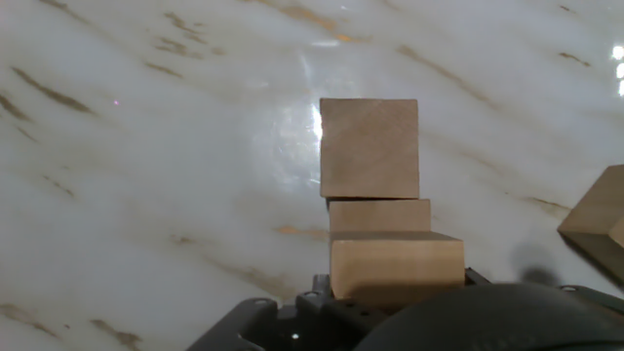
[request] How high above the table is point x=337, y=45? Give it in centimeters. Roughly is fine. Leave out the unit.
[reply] 0
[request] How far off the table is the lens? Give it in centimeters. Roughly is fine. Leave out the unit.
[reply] 32
